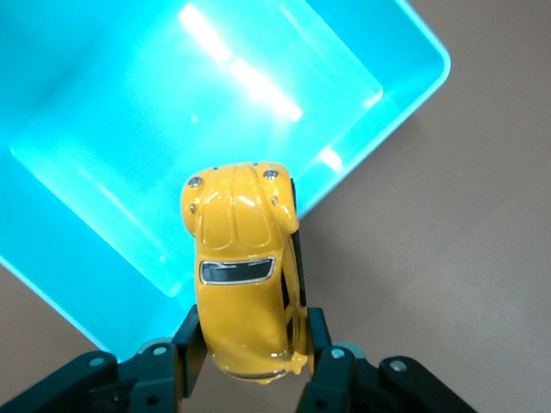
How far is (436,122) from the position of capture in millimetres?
317

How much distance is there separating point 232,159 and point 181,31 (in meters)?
0.125

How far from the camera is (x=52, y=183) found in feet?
1.079

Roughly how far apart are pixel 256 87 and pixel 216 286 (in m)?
0.235

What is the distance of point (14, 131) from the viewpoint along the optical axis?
0.317 m

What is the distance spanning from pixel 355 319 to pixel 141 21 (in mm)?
358

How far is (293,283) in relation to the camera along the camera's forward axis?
0.140m

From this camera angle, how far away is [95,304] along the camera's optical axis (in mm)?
281

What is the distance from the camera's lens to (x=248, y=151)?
322mm

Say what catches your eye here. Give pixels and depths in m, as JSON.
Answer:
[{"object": "yellow beetle car", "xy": [241, 275], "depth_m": 0.126}, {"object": "turquoise bin", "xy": [69, 284], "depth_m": 0.274}, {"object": "brown table", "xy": [448, 284], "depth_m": 0.347}]

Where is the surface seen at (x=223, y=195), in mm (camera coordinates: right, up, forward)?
(-21, 6, 128)

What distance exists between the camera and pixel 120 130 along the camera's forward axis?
32.0 centimetres

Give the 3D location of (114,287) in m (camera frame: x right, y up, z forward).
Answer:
(-0.152, -0.072, 0.308)

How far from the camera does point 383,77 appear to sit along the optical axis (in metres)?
0.294

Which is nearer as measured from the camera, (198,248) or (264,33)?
(198,248)

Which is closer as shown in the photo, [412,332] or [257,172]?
[257,172]

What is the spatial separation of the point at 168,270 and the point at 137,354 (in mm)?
227

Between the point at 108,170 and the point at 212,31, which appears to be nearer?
the point at 212,31
